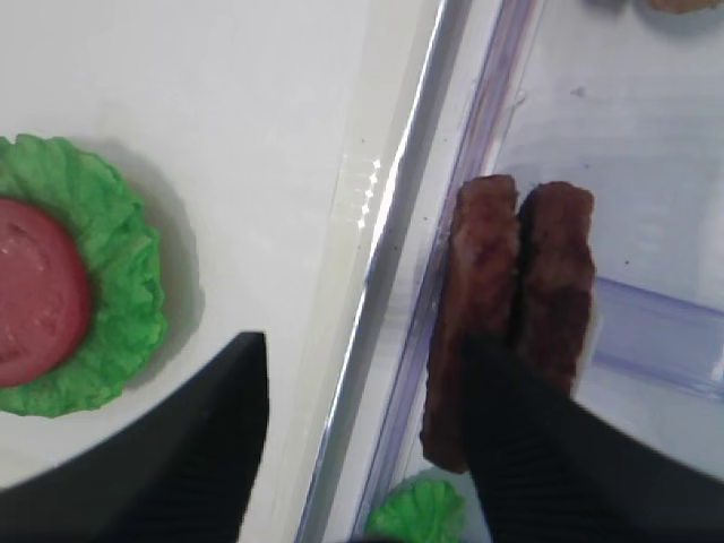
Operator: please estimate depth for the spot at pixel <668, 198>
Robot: 20.8cm
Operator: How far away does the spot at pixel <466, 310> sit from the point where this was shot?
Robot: 13.4cm
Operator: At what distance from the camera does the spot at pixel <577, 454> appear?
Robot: 7.2cm
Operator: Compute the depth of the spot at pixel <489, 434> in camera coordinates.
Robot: 10.0cm
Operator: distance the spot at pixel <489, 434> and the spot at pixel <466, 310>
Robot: 3.9cm
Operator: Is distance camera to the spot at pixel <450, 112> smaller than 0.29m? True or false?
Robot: true
